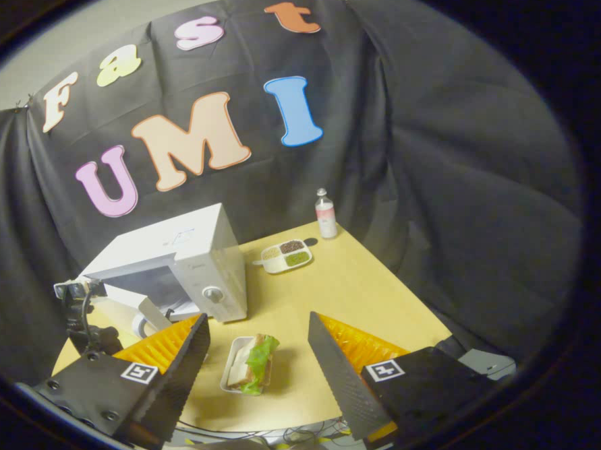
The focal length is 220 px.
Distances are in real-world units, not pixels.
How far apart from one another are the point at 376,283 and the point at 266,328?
30.9 centimetres

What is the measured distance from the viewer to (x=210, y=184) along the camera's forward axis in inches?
27.31

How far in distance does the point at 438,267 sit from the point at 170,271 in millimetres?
1115

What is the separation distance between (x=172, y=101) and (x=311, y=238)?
2.476 ft

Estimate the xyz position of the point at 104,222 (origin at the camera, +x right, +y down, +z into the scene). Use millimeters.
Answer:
(-820, -16, 631)

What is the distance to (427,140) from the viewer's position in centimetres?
65.0

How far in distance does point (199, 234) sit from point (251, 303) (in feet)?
0.849

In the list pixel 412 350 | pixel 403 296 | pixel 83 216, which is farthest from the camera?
pixel 83 216

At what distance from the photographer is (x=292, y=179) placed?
0.778m

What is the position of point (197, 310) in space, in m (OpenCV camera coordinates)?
(-0.256, 0.254, 0.470)

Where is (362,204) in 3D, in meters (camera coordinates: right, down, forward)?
(0.278, -0.102, 0.924)

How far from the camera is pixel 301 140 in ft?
2.353

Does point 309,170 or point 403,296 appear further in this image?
point 309,170

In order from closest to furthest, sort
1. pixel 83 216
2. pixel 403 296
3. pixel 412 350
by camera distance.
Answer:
pixel 412 350
pixel 403 296
pixel 83 216

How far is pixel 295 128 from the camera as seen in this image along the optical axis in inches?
27.15

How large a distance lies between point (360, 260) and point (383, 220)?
429 mm

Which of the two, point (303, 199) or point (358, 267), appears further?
point (303, 199)

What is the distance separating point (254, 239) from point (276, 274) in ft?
0.845

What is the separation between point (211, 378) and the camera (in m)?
0.316

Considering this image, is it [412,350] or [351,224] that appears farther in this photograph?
[351,224]

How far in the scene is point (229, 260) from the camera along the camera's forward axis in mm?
494

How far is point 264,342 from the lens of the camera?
30.8 centimetres

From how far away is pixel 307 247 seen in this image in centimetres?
72.6
